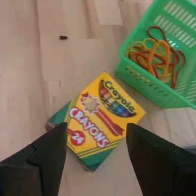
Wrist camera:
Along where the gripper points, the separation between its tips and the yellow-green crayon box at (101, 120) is 0.08m.
